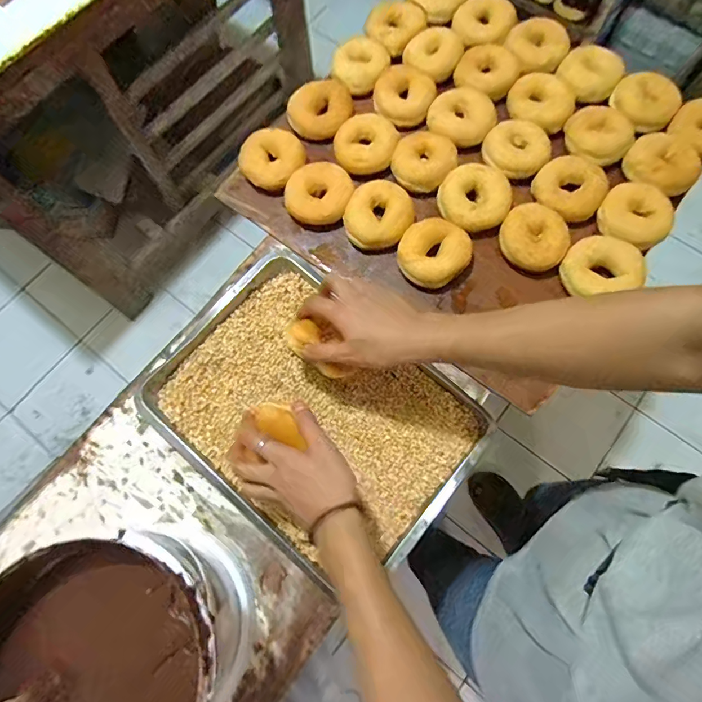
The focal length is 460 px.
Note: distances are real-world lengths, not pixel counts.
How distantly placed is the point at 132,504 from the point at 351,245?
17.78 inches

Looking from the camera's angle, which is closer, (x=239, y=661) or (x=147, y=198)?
(x=239, y=661)

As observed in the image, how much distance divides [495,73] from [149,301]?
1.260m

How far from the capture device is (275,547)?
0.550m

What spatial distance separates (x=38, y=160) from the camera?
106.4cm

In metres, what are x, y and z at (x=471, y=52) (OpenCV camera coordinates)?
(0.194, -0.482, 0.737)

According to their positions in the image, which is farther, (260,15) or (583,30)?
(583,30)

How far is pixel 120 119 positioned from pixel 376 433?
106.8 centimetres

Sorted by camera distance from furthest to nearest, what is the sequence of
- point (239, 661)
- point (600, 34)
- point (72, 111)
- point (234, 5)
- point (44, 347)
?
1. point (44, 347)
2. point (600, 34)
3. point (234, 5)
4. point (72, 111)
5. point (239, 661)

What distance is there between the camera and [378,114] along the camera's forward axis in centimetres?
71.1

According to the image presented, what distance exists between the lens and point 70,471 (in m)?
0.588

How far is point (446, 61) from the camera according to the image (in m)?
0.735

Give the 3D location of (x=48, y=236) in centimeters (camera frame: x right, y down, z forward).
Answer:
(-78.3, -29.5, 118.0)

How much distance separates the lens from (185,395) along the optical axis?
59.8 cm

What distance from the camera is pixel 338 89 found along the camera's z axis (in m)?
0.730

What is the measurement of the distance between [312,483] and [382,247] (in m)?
0.363

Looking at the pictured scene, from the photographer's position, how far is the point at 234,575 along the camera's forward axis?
1.775 ft

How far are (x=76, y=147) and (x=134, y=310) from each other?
55.4 centimetres

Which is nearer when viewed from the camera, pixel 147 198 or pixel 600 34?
pixel 147 198

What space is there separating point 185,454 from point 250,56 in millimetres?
1425

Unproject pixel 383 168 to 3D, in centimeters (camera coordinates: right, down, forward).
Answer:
(5.0, -27.6, 69.0)

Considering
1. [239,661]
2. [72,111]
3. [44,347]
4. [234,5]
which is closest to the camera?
[239,661]

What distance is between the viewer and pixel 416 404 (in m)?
0.579
